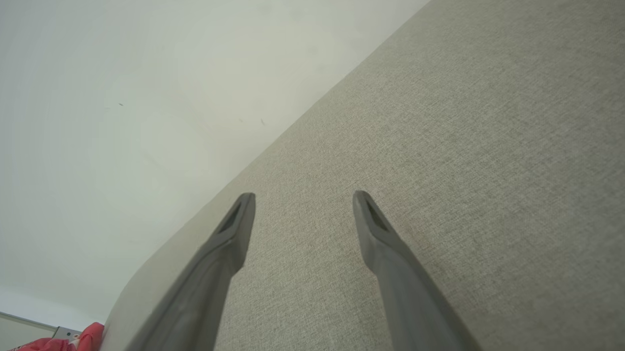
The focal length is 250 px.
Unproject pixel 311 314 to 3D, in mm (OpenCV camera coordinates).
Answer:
(0, 100, 169)

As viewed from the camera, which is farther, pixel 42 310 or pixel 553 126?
pixel 42 310

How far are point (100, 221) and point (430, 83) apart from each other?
36.10 inches

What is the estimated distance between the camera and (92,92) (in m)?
0.542

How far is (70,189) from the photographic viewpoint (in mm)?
654

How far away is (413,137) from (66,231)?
100.7cm

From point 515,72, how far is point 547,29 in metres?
0.049

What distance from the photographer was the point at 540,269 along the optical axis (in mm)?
108

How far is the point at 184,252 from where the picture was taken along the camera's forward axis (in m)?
0.392

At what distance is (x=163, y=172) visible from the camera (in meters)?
0.653

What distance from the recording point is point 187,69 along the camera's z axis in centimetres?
53.9

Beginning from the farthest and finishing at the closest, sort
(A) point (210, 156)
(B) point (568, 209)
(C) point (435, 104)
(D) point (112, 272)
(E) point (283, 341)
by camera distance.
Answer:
(D) point (112, 272) → (A) point (210, 156) → (C) point (435, 104) → (E) point (283, 341) → (B) point (568, 209)

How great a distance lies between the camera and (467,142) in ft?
0.566

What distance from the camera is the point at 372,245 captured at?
0.274ft

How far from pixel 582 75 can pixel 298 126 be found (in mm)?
321

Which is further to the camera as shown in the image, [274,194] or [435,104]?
[274,194]

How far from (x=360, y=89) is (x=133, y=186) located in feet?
2.179

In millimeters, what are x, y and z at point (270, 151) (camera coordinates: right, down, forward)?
(-73, -41, 435)

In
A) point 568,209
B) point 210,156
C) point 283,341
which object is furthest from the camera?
point 210,156

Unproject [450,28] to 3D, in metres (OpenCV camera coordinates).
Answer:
(0.151, -0.162, 0.276)

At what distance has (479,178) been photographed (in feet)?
0.499

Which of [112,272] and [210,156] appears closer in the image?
[210,156]

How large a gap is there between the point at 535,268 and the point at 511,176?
2.13 inches
